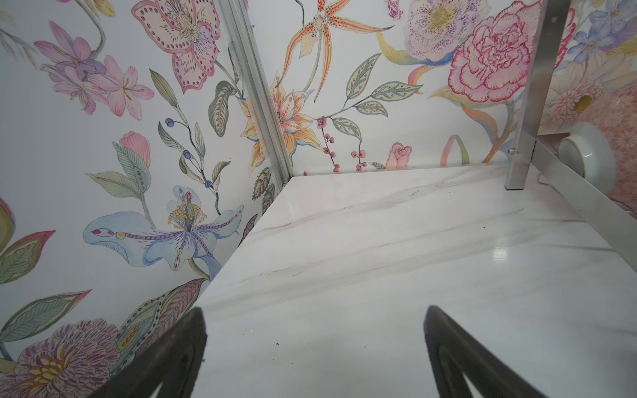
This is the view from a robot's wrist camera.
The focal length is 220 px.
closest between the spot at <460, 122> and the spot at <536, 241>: the spot at <536, 241>
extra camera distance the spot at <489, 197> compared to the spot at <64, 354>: 91 mm
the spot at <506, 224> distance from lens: 275 mm
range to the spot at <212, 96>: 414 mm
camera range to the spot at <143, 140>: 305 mm
